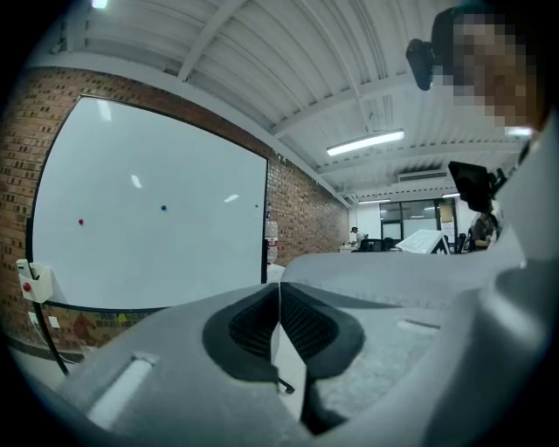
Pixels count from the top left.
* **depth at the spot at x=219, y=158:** 61 cm
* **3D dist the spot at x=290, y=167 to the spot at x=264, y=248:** 177 cm
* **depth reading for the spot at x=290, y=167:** 215 cm
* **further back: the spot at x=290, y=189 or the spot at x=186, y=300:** The spot at x=290, y=189
